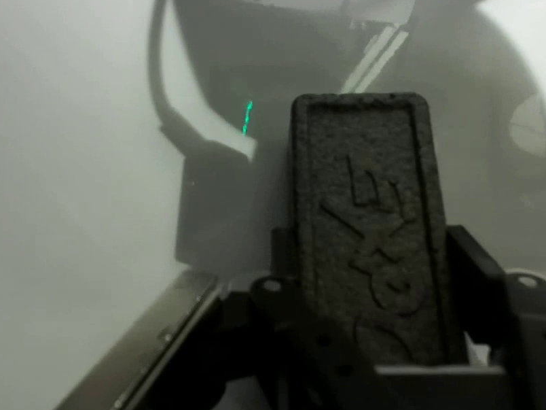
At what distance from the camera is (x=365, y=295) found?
148mm

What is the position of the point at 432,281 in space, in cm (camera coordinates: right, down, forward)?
(4.8, 2.3, 14.9)

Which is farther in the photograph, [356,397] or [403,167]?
[403,167]

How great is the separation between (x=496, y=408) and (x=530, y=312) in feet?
0.096

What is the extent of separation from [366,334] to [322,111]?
81 mm

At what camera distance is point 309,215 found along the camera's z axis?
0.161m

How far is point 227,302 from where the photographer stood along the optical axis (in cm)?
12.4

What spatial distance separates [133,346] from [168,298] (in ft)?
0.057

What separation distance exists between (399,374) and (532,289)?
48mm

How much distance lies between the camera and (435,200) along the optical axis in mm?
163

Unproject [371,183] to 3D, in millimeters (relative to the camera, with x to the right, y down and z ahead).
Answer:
(34, -7, 168)

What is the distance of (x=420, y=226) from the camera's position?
0.526ft

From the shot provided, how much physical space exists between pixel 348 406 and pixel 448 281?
83 mm

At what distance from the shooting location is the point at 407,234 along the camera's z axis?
0.520 feet

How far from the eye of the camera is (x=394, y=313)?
14.5 cm

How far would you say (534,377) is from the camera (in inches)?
3.28

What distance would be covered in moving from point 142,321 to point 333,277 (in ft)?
0.209

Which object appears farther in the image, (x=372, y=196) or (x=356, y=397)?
(x=372, y=196)

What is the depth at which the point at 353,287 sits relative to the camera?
150 mm

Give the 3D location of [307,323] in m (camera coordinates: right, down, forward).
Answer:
(0.007, 0.024, 0.100)
